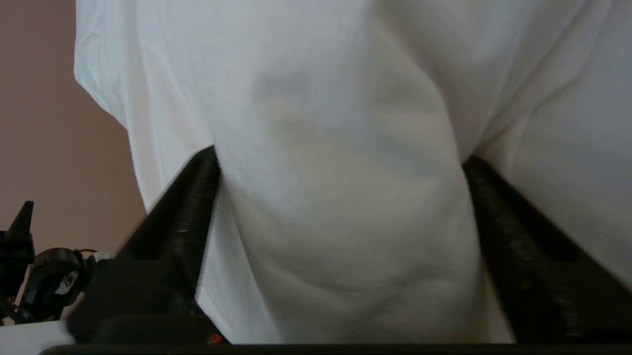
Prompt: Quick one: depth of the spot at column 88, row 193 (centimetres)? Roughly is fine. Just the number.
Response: 155

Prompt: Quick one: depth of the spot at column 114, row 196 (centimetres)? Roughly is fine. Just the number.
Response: 165

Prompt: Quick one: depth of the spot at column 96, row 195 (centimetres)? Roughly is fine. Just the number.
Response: 158

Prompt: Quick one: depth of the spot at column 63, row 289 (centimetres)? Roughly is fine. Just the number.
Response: 54

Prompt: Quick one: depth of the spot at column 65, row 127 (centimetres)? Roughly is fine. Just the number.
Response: 149

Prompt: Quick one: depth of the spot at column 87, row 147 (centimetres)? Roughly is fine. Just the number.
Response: 155

